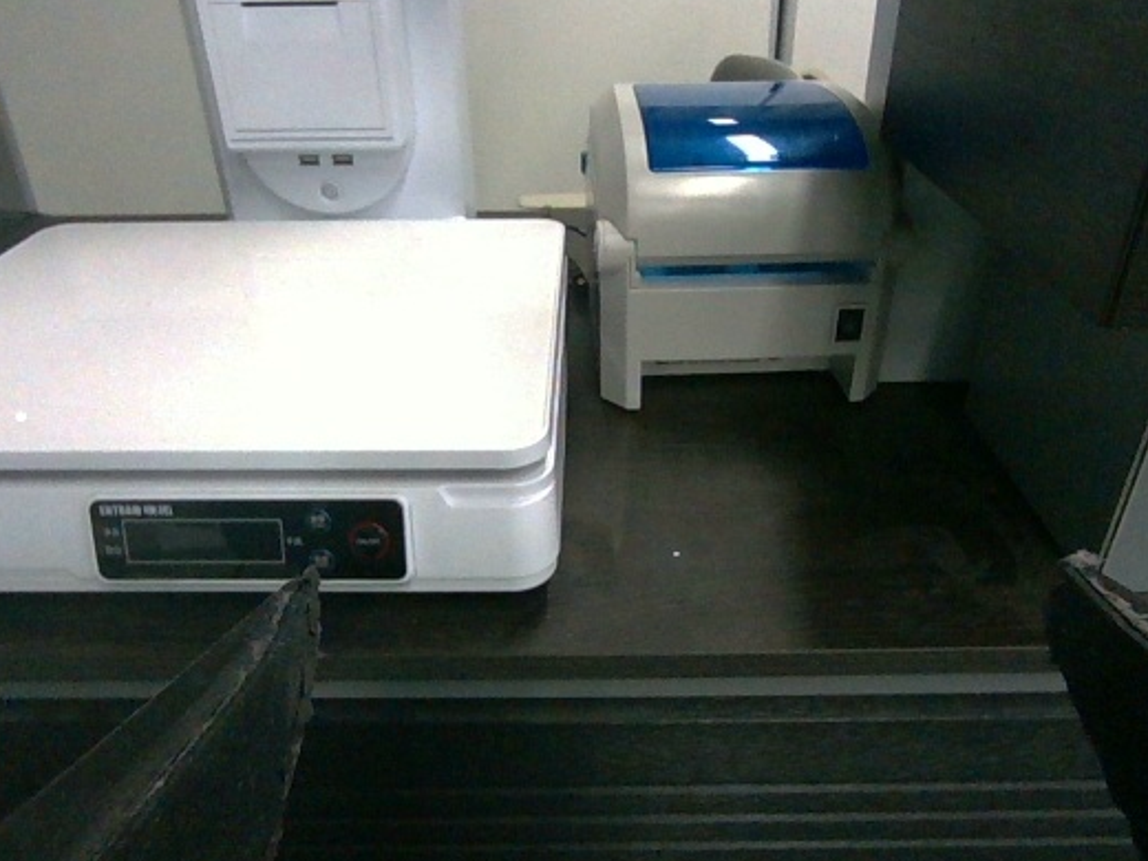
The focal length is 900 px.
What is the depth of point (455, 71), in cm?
64.3
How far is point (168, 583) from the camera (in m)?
0.380
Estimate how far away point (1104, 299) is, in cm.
28.9
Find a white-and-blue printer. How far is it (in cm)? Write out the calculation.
Pixel: (742, 195)
Opposite edges: (596, 247), (888, 238)
Apparent size = sqrt((888 - 596)**2 + (247 - 238)**2) = 292 px
Real size ~ 16.6 cm
Distance from the camera = focal length * real size / apparent size = 900 * 16.6 / 292 = 51.2 cm
